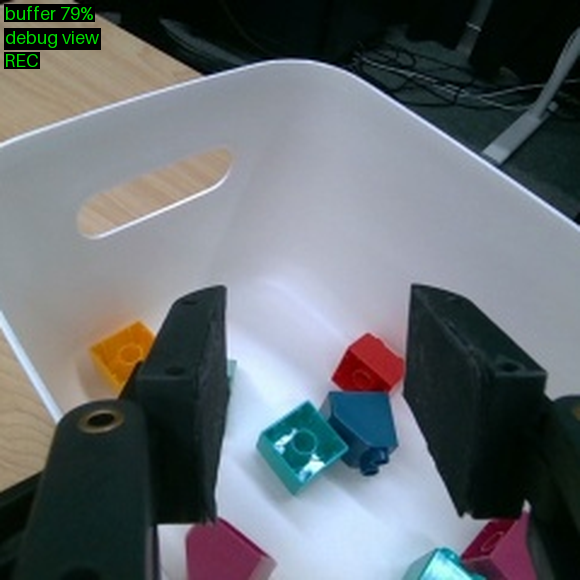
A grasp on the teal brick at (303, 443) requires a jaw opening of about 3.5 centimeters.
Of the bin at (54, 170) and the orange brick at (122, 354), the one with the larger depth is the orange brick.
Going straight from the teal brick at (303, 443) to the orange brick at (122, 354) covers 10.2 centimeters.
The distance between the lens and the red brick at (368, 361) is 27.4 centimeters.
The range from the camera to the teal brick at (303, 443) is 25.6 centimeters.
